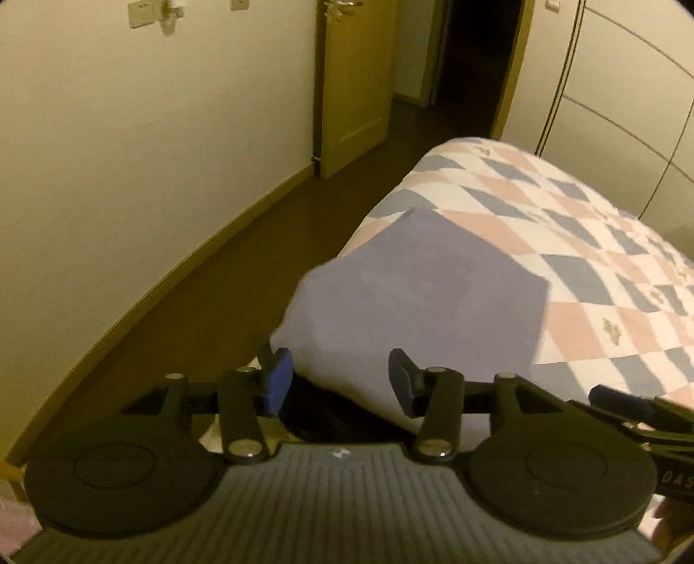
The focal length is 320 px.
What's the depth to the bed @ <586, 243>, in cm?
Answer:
67.8 centimeters.
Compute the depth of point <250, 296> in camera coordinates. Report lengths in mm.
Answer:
1378 millimeters.
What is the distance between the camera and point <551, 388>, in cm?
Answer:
45.2 centimeters.
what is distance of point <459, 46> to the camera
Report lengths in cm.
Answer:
256.1 centimeters.
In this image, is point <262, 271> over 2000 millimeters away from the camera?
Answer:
No.
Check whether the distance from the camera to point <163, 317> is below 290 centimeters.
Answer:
Yes.
